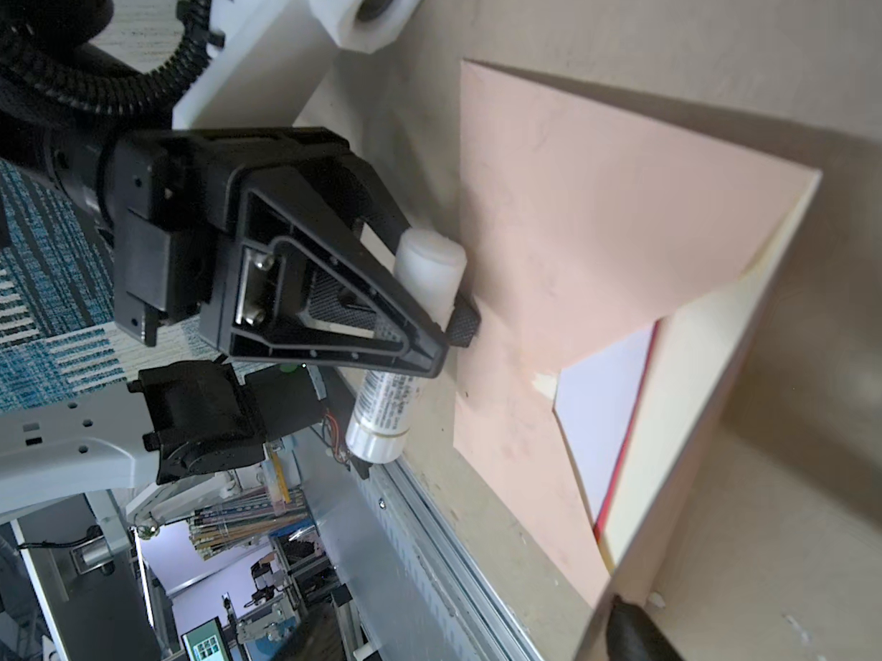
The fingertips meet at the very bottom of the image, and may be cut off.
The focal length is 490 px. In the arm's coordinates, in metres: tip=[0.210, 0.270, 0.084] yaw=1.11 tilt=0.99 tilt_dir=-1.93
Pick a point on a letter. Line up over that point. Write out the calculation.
Letter: at (606, 415)
Spot straight below the gripper: (688, 484)
Error right in the image ≈ -0.028 m
Error up in the image ≈ 0.004 m
Image right, in the arm's axes = (cos(yaw), sin(yaw)) = (cos(1.11), sin(1.11)) = (0.445, 0.896)
Image up, in the arm's axes = (-sin(yaw), cos(yaw)) = (-0.896, 0.445)
Move = error right × image right + error up × image up = -0.028 × (0.445, 0.896) + 0.004 × (-0.896, 0.445) = (-0.016, -0.023) m
Target = tip + move = (0.210, 0.270) + (-0.016, -0.023) = (0.194, 0.247) m
Length of the move = √((-0.016)² + (-0.023)²) = 0.028 m
Already lined up (within 0.02 m)? 0.028 ≥ 0.02, so no
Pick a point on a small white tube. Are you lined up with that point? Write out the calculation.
Small white tube: at (382, 415)
Spot straight below the gripper: (688, 484)
Error right in the image ≈ -0.101 m
Error up in the image ≈ -0.024 m (measured in the arm's xy plane; from this camera angle, the point appears above the landing spot)
Image right, in the arm's axes = (cos(yaw), sin(yaw)) = (cos(1.11), sin(1.11)) = (0.445, 0.896)
Image up, in the arm's axes = (-sin(yaw), cos(yaw)) = (-0.896, 0.445)
Move = error right × image right + error up × image up = -0.101 × (0.445, 0.896) + (-0.024) × (-0.896, 0.445) = (-0.023, -0.101) m
Target = tip + move = (0.210, 0.270) + (-0.023, -0.101) = (0.187, 0.169) m
Length of the move = √((-0.023)² + (-0.101)²) = 0.104 m
Lined up (within 0.02 m)? 0.104 ≥ 0.02, so no
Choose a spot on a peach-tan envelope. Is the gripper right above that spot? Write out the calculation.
Peach-tan envelope: at (576, 236)
Spot straight below the gripper: (688, 484)
Error right in the image ≈ -0.046 m
Error up in the image ≈ 0.051 m
Image right, in the arm's axes = (cos(yaw), sin(yaw)) = (cos(1.11), sin(1.11)) = (0.445, 0.896)
Image up, in the arm's axes = (-sin(yaw), cos(yaw)) = (-0.896, 0.445)
Move = error right × image right + error up × image up = -0.046 × (0.445, 0.896) + 0.051 × (-0.896, 0.445) = (-0.066, -0.019) m
Target = tip + move = (0.210, 0.270) + (-0.066, -0.019) = (0.144, 0.251) m
Length of the move = √((-0.066)² + (-0.019)²) = 0.069 m
Lined up (within 0.02 m)? 0.069 ≥ 0.02, so no
